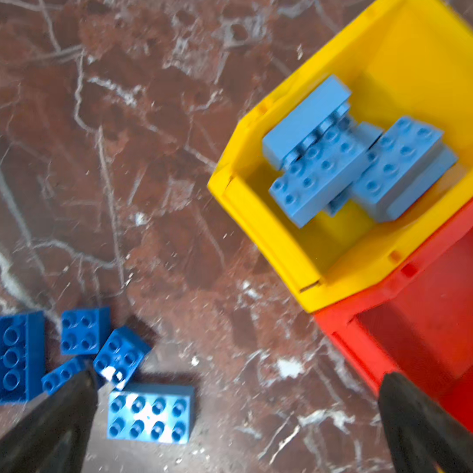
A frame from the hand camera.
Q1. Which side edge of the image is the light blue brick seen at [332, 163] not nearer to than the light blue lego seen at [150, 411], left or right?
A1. left

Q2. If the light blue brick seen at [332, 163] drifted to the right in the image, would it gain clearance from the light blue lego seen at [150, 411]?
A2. yes

